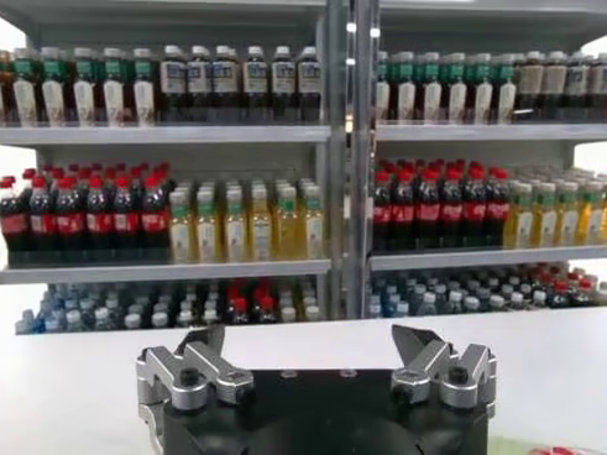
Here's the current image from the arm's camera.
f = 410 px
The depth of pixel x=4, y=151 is 1.51 metres.
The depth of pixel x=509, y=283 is 1.37 metres.
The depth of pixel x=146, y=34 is 1.27 metres.
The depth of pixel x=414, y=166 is 1.31 metres.
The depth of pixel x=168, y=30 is 1.28 metres.
